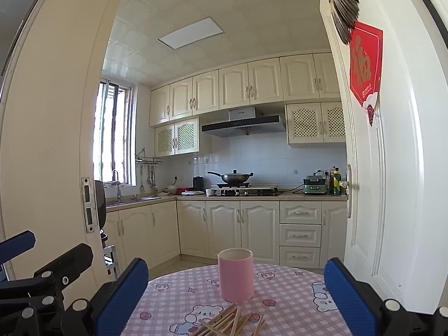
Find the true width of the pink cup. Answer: I'd estimate 7.7 cm.
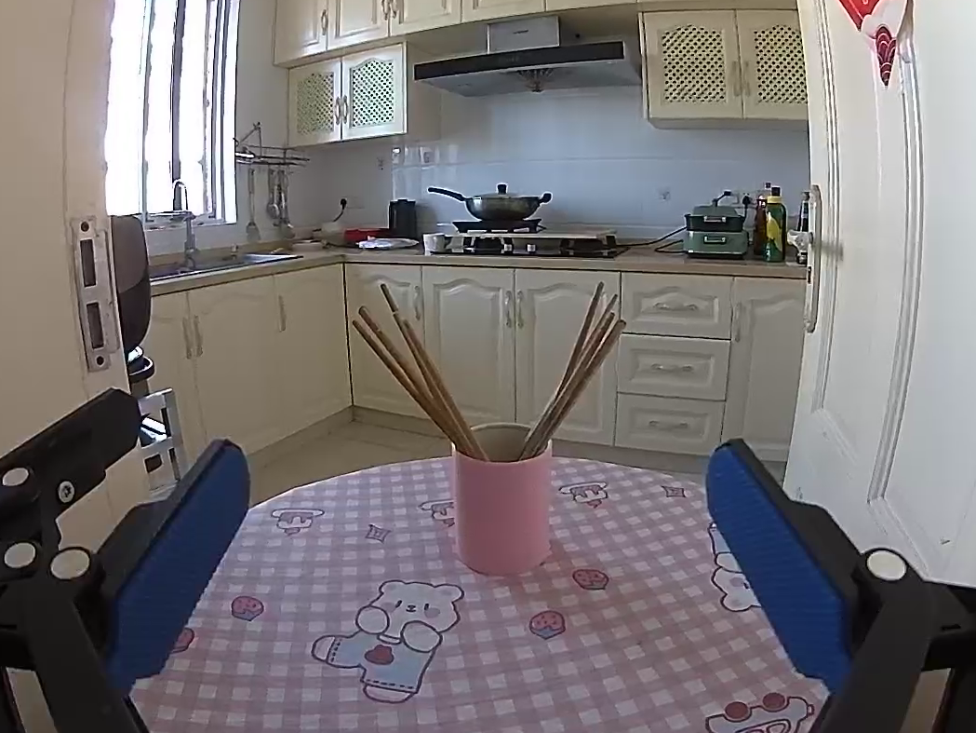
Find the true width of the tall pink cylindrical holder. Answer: I'd estimate 7.6 cm.
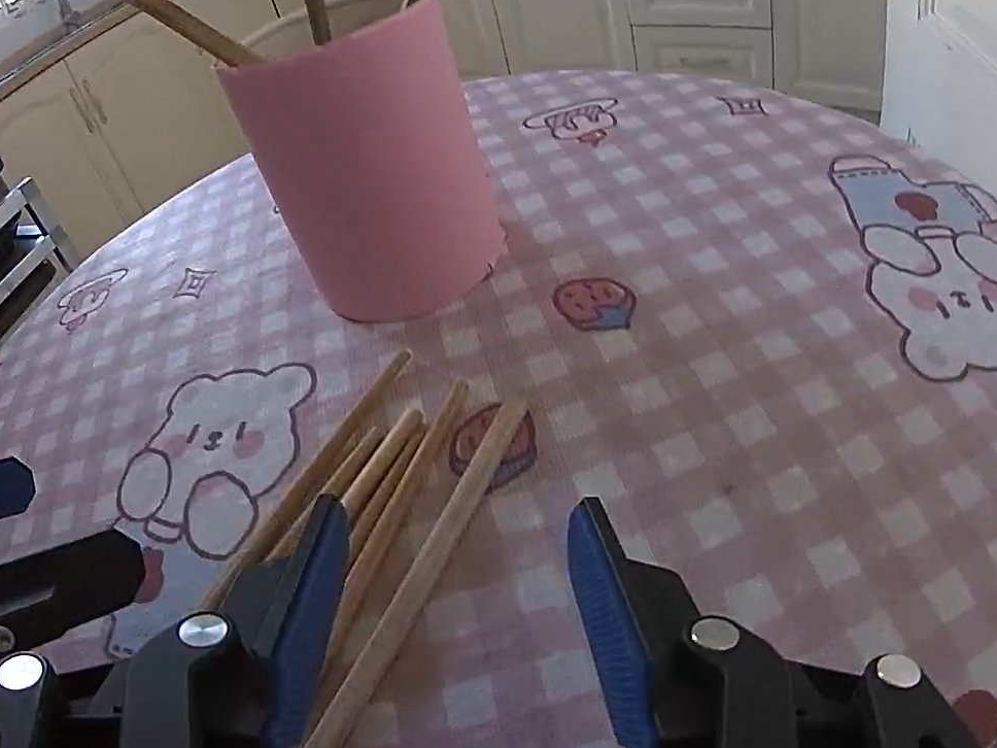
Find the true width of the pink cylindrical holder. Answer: I'd estimate 7.4 cm.
